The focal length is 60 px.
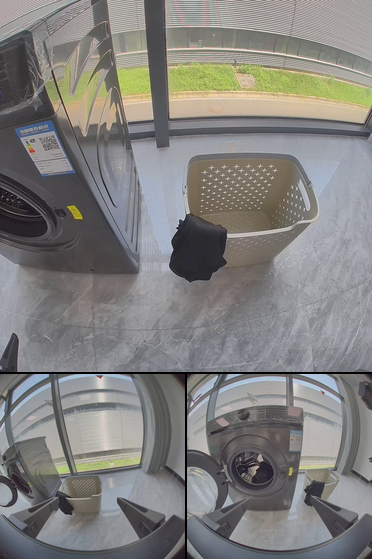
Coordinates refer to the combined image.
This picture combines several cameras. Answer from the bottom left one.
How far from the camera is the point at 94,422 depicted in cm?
85.8

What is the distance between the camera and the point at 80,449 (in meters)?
1.05

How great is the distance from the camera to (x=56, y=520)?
19.93 inches

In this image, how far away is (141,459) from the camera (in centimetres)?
121.0

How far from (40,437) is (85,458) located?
792 millimetres

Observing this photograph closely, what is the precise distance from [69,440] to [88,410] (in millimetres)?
574

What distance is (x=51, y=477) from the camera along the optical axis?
620 mm

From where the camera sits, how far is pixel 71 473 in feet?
3.58

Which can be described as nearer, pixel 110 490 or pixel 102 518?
pixel 102 518

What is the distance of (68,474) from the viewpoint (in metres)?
1.25

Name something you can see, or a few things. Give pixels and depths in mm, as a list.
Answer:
- basket (83, 494): 785 mm

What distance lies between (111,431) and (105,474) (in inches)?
30.52

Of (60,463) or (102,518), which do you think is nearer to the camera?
(102,518)

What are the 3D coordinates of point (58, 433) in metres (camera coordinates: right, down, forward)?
(-0.497, -0.497, 0.774)

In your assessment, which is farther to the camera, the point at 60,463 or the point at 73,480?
the point at 60,463

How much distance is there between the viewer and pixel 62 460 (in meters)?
1.09

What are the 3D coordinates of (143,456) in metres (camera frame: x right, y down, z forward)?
(1.112, -0.221, 1.140)

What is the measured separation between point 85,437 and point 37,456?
0.76m
